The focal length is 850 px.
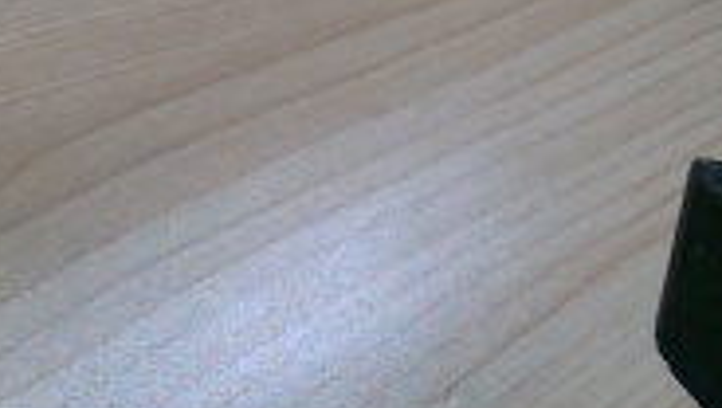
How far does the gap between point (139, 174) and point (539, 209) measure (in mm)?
81

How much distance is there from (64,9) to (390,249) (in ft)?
0.277

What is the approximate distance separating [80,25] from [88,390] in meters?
0.081

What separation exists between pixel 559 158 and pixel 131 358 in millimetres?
103

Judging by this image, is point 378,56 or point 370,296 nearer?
point 370,296

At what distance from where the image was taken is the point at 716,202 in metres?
0.094

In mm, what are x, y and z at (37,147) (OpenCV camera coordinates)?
(-60, -11, 152)

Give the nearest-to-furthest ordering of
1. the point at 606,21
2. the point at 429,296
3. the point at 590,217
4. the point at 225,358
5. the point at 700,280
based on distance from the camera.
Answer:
the point at 700,280 < the point at 225,358 < the point at 429,296 < the point at 590,217 < the point at 606,21

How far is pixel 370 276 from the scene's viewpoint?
6.22 inches

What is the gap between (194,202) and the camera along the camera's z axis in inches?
6.12

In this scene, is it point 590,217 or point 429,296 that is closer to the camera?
point 429,296

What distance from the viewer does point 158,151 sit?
16.0cm

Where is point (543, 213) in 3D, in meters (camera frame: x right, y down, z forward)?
(0.036, 0.002, 0.180)

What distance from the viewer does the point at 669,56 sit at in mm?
225

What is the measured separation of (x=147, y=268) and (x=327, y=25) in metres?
0.078

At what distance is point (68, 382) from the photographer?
12.8 cm

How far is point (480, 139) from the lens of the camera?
0.615 feet

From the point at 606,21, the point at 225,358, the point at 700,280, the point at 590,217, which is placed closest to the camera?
the point at 700,280

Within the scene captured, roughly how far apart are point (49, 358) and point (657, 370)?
0.109 metres

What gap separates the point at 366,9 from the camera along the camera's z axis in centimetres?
20.1

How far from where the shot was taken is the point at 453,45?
20.3 centimetres

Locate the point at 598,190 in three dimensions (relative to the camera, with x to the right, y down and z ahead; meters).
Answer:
(0.049, -0.003, 0.189)

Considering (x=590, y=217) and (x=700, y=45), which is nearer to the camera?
(x=590, y=217)
